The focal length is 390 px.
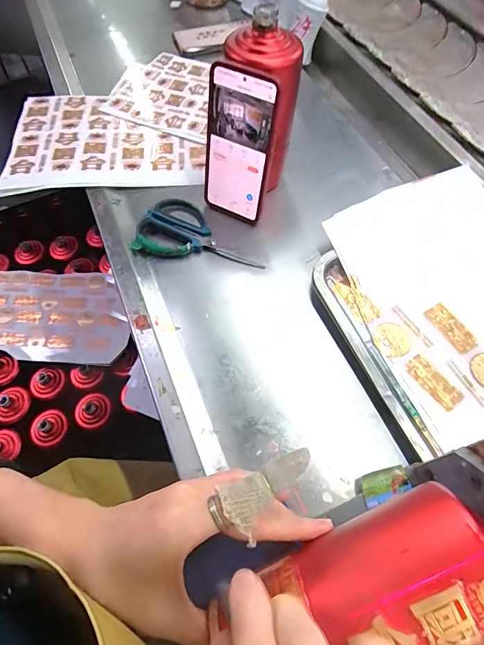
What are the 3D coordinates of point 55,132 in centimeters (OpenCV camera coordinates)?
(-27.9, -28.5, 58.2)

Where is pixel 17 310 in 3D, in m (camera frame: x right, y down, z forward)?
(-0.530, -0.029, 0.918)

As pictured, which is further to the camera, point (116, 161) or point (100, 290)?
point (100, 290)

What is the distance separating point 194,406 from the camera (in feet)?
1.267

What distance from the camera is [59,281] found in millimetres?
945

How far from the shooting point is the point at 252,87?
400mm

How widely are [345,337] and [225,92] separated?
289 mm

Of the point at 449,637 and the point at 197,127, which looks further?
the point at 197,127

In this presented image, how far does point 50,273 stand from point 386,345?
855 millimetres

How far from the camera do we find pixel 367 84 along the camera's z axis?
2.162ft

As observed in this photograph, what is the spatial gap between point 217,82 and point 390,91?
0.367m

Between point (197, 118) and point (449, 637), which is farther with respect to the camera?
point (197, 118)

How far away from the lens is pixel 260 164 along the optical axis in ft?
1.479

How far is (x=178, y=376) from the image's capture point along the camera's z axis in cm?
40.2

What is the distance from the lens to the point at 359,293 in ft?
1.476

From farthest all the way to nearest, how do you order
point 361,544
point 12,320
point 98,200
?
1. point 12,320
2. point 98,200
3. point 361,544

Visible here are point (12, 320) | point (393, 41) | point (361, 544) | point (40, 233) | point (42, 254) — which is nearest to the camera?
point (361, 544)

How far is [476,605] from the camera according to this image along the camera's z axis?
19.7 cm

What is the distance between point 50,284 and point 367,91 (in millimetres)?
792

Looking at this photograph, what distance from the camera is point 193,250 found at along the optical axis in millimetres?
479

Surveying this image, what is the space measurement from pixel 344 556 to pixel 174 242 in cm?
37.4

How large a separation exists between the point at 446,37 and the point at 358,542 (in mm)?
839

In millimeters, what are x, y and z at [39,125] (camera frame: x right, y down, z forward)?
(-307, -298, 588)
